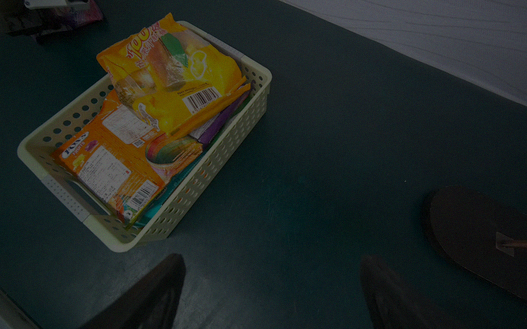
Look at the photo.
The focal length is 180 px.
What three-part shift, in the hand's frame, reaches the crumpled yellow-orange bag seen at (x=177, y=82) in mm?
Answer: 128 left; 64 up; 207 forward
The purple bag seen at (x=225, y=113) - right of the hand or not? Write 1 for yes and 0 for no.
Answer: 0
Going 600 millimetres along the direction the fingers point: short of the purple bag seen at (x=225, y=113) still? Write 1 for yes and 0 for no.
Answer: 0
